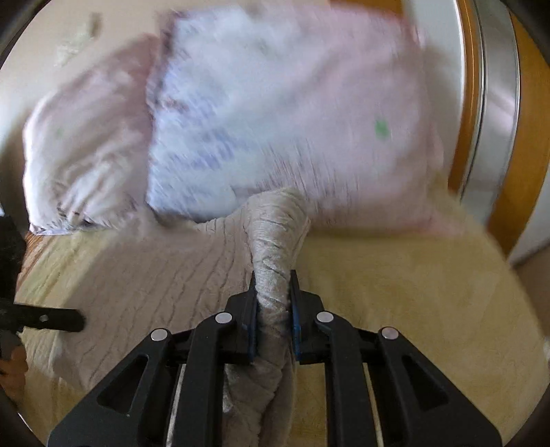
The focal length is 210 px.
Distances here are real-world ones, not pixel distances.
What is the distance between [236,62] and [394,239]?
305 mm

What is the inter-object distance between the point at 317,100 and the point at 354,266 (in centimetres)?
18.5

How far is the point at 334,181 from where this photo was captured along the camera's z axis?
21.1 cm

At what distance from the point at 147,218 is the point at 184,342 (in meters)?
0.233

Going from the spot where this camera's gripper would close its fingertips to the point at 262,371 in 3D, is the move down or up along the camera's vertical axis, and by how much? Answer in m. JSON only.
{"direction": "down", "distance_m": 0.030}

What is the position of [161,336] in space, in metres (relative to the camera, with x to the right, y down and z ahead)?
(-0.044, 0.044, 0.065)

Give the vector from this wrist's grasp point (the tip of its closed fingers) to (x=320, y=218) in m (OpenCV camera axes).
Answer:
(0.050, -0.042, 0.102)

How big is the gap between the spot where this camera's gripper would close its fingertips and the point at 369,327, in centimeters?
10.9

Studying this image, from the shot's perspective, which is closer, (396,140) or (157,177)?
(396,140)

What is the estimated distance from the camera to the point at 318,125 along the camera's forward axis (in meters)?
0.199

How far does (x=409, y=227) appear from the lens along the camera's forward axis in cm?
24.3

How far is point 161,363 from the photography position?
2.09 inches

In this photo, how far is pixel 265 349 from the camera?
0.273 feet

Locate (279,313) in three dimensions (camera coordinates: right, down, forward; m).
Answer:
(0.002, 0.041, 0.092)

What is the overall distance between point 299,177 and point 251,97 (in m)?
0.105

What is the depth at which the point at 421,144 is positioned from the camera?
21.6 centimetres

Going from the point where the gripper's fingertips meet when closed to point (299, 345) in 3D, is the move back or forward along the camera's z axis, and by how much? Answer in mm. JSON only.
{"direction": "back", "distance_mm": 61}

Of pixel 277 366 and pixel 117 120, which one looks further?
pixel 117 120

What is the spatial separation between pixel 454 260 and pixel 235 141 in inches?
12.56

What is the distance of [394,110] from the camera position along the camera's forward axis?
194mm

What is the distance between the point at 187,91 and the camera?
8.68 inches

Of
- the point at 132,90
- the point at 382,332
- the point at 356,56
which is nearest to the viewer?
the point at 382,332

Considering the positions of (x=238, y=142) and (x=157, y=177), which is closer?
(x=238, y=142)

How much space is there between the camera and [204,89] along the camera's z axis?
214 mm

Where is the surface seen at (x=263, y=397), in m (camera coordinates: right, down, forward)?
(-0.005, 0.081, 0.074)

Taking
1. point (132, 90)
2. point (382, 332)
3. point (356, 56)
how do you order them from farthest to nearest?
point (132, 90)
point (356, 56)
point (382, 332)

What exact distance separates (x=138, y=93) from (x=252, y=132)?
22.3 centimetres
